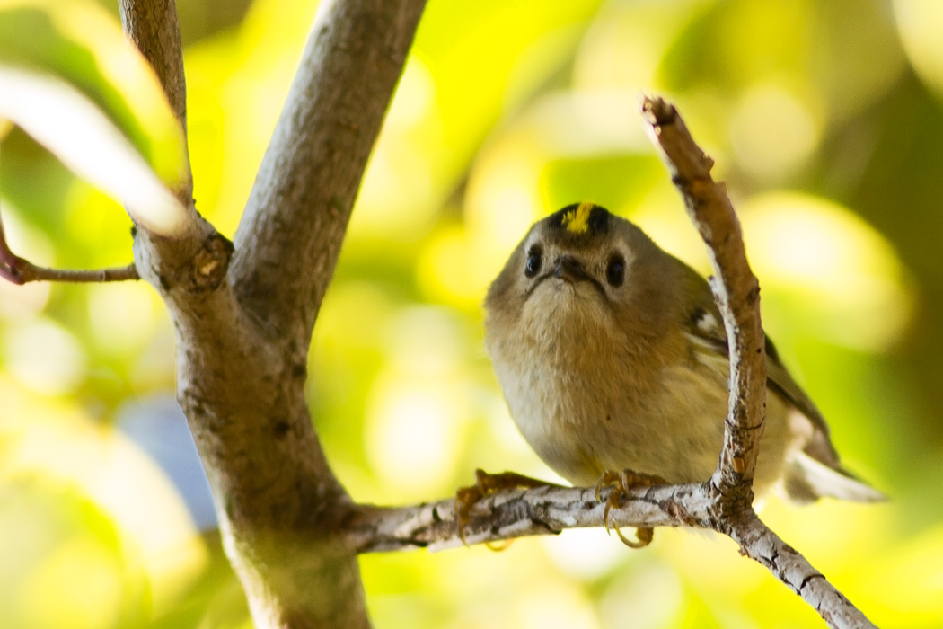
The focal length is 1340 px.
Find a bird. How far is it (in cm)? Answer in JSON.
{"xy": [637, 367], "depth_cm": 21.2}
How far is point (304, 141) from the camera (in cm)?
20.5
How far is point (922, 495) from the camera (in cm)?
27.1
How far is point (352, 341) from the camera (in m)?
0.27
